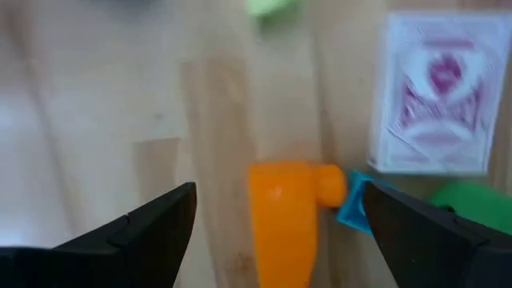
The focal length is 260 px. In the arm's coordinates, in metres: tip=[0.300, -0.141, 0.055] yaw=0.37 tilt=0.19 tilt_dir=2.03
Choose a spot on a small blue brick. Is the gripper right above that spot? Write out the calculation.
Small blue brick: pixel (351, 203)
Where the gripper would land: (276, 166)
Error right in the image ~ 0.046 m
Error up in the image ~ -0.023 m
Image right, in the arm's axes = (cos(yaw), sin(yaw)) = (cos(0.37), sin(0.37)) = (0.932, 0.362)
Image up, in the arm's axes = (-sin(yaw), cos(yaw)) = (-0.362, 0.932)
Move = error right * image right + error up * image up = 0.046 * (0.932, 0.362) + (-0.023) * (-0.362, 0.932) = (0.051, -0.005) m
Target = tip + move = (0.300, -0.141) + (0.051, -0.005) = (0.351, -0.146) m
Distance to move = sqrt(0.051**2 + (-0.005)**2) = 0.051 m
Lined up (within 0.02 m)? 0.051 >= 0.02, so no
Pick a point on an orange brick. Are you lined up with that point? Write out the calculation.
Orange brick: pixel (285, 216)
Where the gripper would land: (276, 166)
Error right in the image ~ 0.004 m
Error up in the image ~ -0.027 m
Image right, in the arm's axes = (cos(yaw), sin(yaw)) = (cos(0.37), sin(0.37)) = (0.932, 0.362)
Image up, in the arm's axes = (-sin(yaw), cos(yaw)) = (-0.362, 0.932)
Move = error right * image right + error up * image up = 0.004 * (0.932, 0.362) + (-0.027) * (-0.362, 0.932) = (0.014, -0.024) m
Target = tip + move = (0.300, -0.141) + (0.014, -0.024) = (0.314, -0.165) m
Distance to move = sqrt(0.014**2 + (-0.024)**2) = 0.028 m
Lined up (within 0.02 m)? 0.028 >= 0.02, so no
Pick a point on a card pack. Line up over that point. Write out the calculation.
Card pack: pixel (436, 101)
Where the gripper would land: (276, 166)
Error right in the image ~ 0.092 m
Error up in the image ~ 0.038 m
Image right, in the arm's axes = (cos(yaw), sin(yaw)) = (cos(0.37), sin(0.37)) = (0.932, 0.362)
Image up, in the arm's axes = (-sin(yaw), cos(yaw)) = (-0.362, 0.932)
Move = error right * image right + error up * image up = 0.092 * (0.932, 0.362) + 0.038 * (-0.362, 0.932) = (0.072, 0.069) m
Target = tip + move = (0.300, -0.141) + (0.072, 0.069) = (0.372, -0.072) m
Distance to move = sqrt(0.072**2 + 0.069**2) = 0.100 m
Lined up already (within 0.02 m)? 0.100 >= 0.02, so no
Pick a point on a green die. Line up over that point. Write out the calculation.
Green die: pixel (472, 203)
Where the gripper would land: (276, 166)
Error right in the image ~ 0.108 m
Error up in the image ~ -0.018 m
Image right, in the arm's axes = (cos(yaw), sin(yaw)) = (cos(0.37), sin(0.37)) = (0.932, 0.362)
Image up, in the arm's axes = (-sin(yaw), cos(yaw)) = (-0.362, 0.932)
Move = error right * image right + error up * image up = 0.108 * (0.932, 0.362) + (-0.018) * (-0.362, 0.932) = (0.107, 0.022) m
Target = tip + move = (0.300, -0.141) + (0.107, 0.022) = (0.407, -0.119) m
Distance to move = sqrt(0.107**2 + 0.022**2) = 0.109 m
Lined up already (within 0.02 m)? 0.109 >= 0.02, so no
